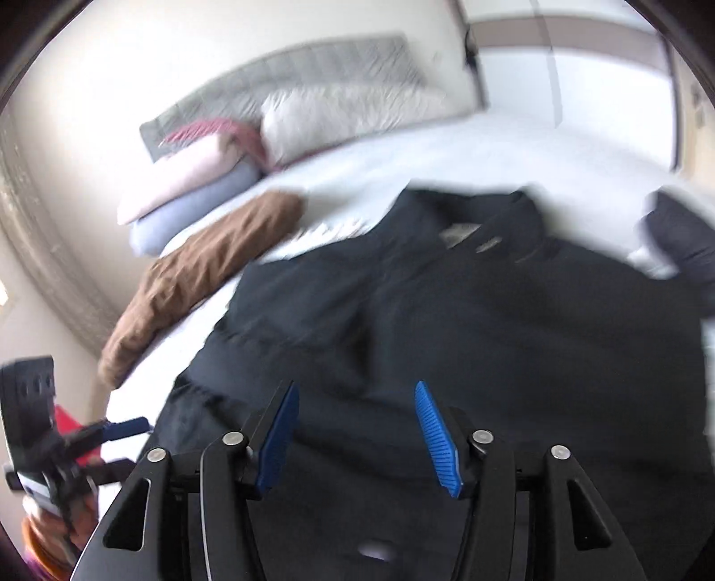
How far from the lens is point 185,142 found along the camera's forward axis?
0.807 meters

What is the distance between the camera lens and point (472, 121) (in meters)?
0.902

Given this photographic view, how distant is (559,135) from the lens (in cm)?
63.0

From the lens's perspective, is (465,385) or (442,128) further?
(442,128)

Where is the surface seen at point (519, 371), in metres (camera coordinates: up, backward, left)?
(-0.042, -0.171, -0.116)

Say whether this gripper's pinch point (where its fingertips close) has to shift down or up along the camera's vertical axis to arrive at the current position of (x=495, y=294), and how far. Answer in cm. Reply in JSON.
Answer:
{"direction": "up", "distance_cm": 5.4}

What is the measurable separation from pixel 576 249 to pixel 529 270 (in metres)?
0.076

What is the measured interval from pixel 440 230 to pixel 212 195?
96.5cm

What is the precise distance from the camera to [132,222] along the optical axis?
2.815 ft

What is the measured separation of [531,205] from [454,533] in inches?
14.45

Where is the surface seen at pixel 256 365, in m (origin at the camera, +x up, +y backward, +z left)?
(-0.052, -0.256, 0.100)

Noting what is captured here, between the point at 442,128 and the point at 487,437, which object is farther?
the point at 442,128

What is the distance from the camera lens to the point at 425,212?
34.1cm

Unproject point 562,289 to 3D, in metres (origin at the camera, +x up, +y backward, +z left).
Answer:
(0.022, -0.201, -0.188)

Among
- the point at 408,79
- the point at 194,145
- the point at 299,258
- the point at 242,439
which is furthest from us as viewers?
the point at 408,79

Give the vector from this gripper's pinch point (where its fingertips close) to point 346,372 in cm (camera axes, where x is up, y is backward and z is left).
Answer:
(-1.2, -9.3, 1.0)

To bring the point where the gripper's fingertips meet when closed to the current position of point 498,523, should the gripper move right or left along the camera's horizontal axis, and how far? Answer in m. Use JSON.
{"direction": "right", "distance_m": 0.030}

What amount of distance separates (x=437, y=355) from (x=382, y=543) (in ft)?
0.467

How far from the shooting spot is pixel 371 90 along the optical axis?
37.41 inches

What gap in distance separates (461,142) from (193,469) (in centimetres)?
91.9

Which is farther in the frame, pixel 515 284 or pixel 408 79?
pixel 408 79

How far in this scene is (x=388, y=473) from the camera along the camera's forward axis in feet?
0.529

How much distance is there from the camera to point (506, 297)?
0.720 feet

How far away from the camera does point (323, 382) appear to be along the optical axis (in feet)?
0.731

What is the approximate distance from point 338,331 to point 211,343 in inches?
6.46

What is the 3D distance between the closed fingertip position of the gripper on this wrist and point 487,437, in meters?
0.070

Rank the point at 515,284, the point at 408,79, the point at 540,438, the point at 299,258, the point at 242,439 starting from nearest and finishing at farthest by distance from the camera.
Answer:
the point at 242,439 → the point at 540,438 → the point at 515,284 → the point at 299,258 → the point at 408,79
